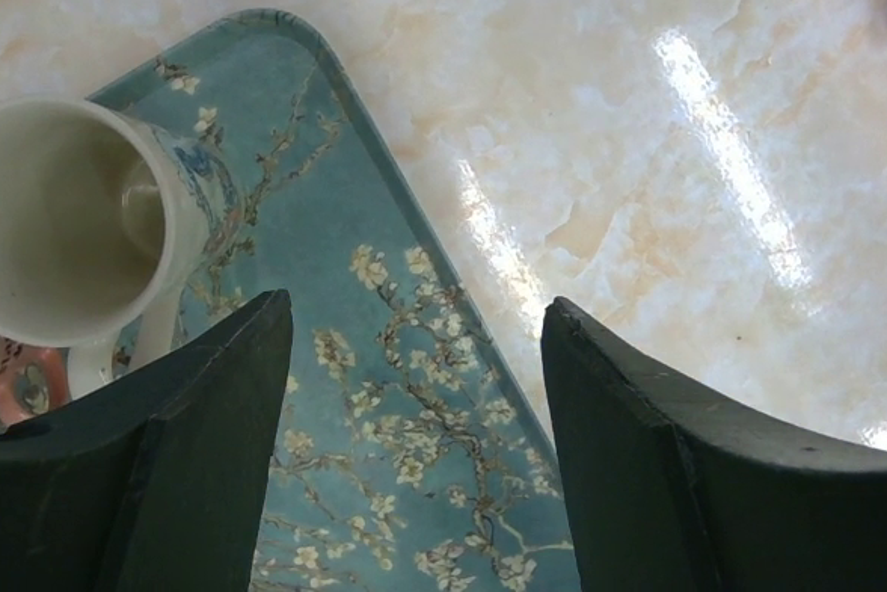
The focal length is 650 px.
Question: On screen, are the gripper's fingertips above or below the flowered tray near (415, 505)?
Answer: The gripper's fingertips appear above the flowered tray near (415, 505) in the picture.

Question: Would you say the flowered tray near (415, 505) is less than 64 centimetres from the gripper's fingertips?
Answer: Yes

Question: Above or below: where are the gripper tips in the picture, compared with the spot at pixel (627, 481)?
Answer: The gripper tips appear above the spot at pixel (627, 481) in the picture.

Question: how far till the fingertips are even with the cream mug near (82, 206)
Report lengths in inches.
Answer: I'd say 5.4 inches.

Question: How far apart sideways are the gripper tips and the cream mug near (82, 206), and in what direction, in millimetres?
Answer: Roughly 166 millimetres left for the cream mug near (82, 206).

